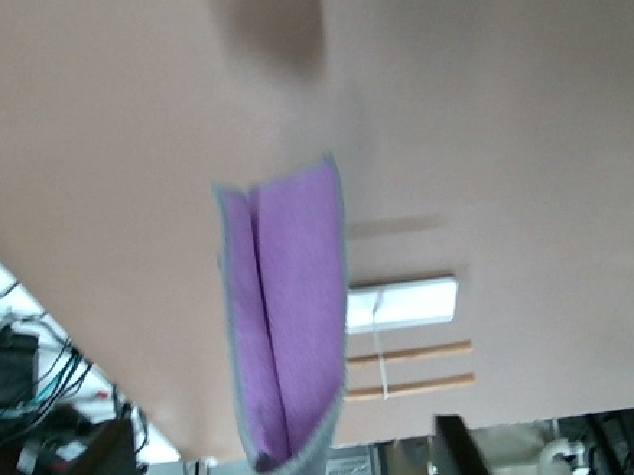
From the viewpoint of this photo, the spot at (133,337) is 81.1 centimetres away.
Relative to the camera, the spot at (247,363) sits at a depth of 27.7 centimetres.
In this photo, of the spot at (432,363) and the spot at (376,77), the more distant one is the spot at (432,363).
